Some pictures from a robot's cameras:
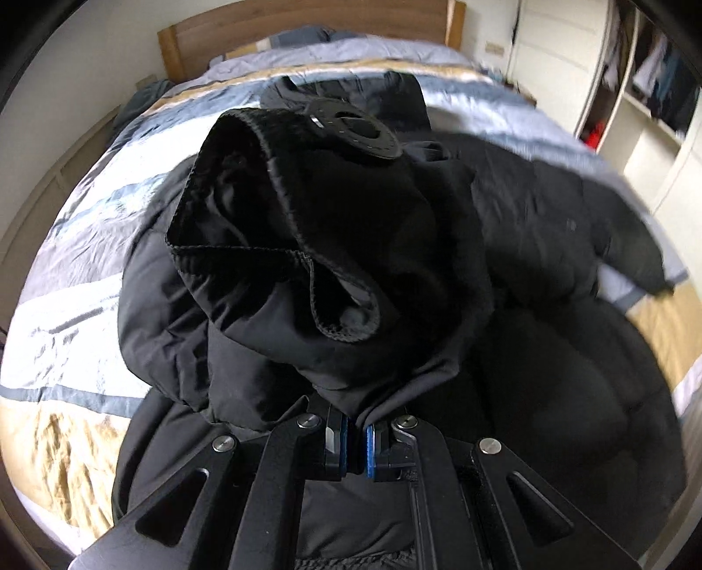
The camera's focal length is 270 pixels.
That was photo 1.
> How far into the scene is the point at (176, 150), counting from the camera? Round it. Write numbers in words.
Forty-four centimetres
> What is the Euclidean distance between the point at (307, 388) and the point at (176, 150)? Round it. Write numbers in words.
Sixty-four centimetres
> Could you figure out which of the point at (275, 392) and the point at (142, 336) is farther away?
The point at (142, 336)
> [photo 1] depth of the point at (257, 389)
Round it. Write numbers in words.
Nine centimetres
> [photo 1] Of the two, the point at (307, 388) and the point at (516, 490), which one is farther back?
The point at (307, 388)
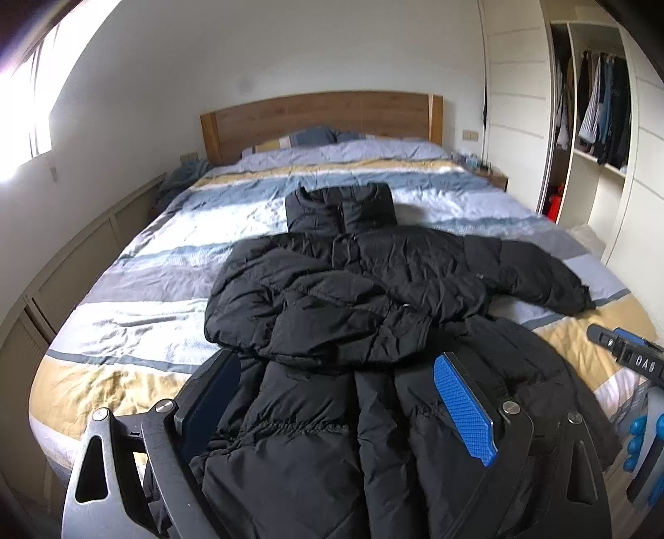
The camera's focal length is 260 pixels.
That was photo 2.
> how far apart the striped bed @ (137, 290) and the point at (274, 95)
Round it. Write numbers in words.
One hundred seventy-one centimetres
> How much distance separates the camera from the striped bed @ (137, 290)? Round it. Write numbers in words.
Fifty-two centimetres
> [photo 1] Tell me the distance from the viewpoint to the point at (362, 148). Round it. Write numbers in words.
Six centimetres
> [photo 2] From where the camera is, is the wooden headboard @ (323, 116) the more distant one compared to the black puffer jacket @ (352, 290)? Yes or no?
Yes
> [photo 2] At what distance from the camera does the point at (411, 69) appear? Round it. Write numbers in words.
One hundred forty-one centimetres
